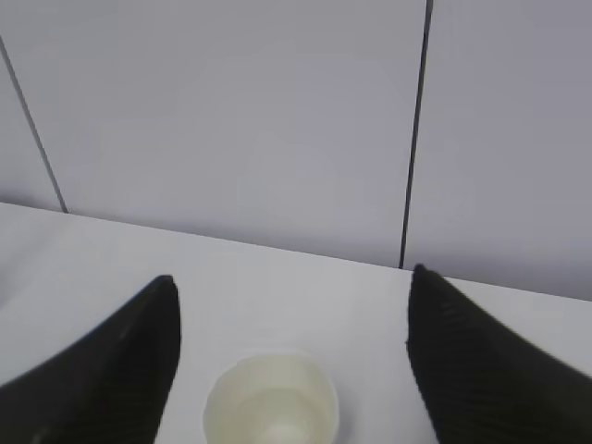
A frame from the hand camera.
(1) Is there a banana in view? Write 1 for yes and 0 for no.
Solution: 0
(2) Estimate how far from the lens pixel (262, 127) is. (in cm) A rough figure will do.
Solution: 42
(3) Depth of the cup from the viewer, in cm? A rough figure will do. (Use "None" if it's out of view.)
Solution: 30
